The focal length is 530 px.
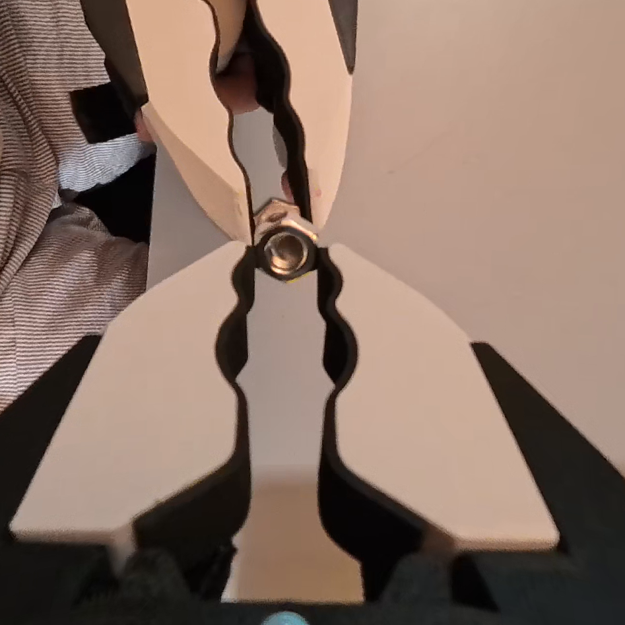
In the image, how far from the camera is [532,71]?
308 millimetres

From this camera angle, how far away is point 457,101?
304mm

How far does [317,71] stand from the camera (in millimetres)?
174

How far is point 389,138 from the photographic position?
30.2 centimetres

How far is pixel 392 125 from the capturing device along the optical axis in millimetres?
301

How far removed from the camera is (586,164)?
1.041 feet

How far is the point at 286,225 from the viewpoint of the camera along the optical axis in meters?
0.137
